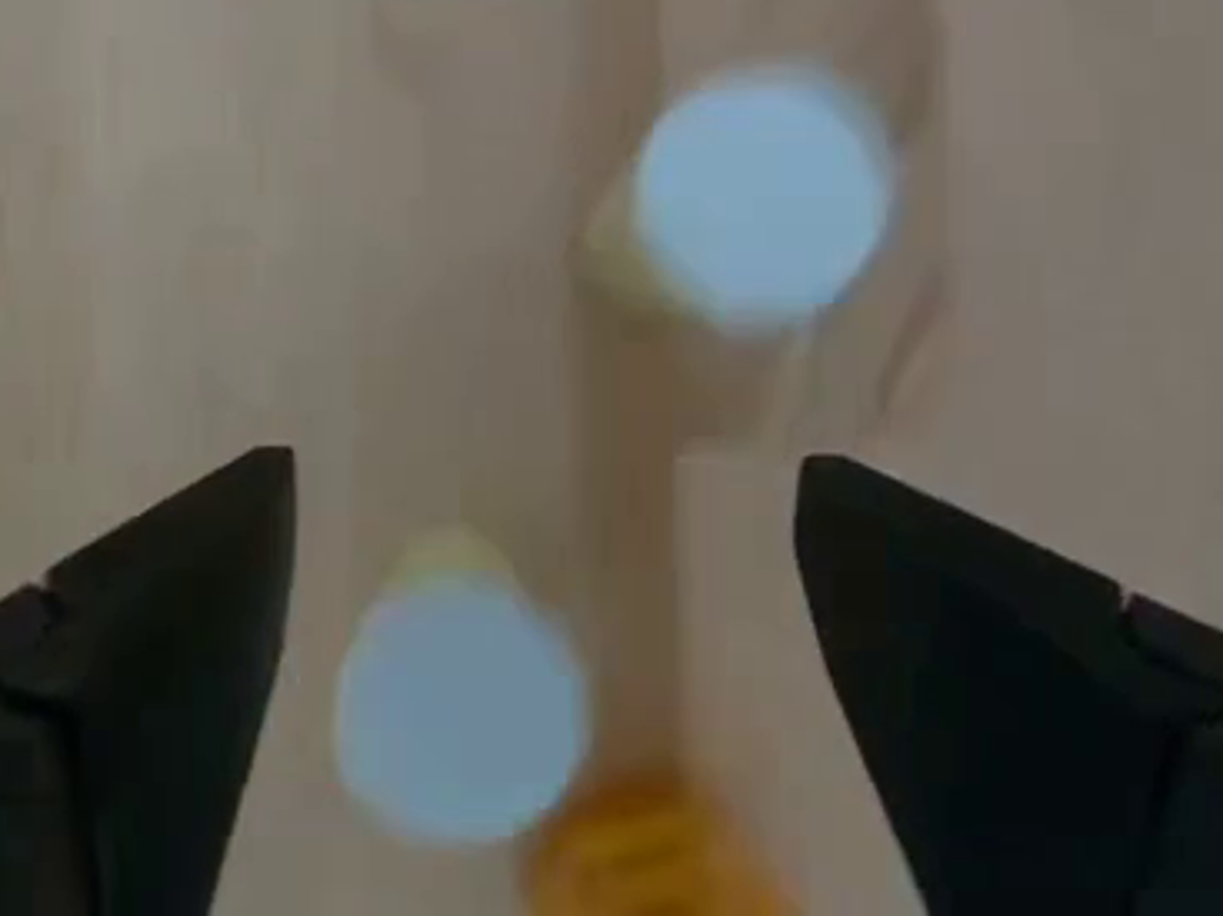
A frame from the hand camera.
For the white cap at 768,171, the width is one inch.
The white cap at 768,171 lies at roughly five inches from the camera.
